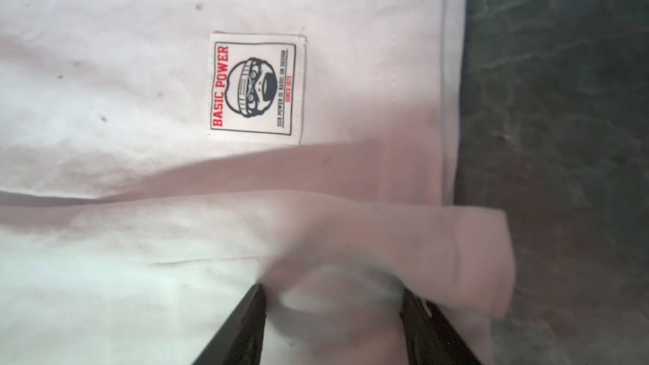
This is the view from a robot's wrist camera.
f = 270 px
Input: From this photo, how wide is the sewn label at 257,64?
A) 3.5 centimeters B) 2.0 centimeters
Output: A)
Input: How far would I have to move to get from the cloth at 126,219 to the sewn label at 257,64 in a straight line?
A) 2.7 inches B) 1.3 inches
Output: A)
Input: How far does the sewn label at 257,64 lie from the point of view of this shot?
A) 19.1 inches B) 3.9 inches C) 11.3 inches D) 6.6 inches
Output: B)
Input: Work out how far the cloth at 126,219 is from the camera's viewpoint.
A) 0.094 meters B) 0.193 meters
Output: A)
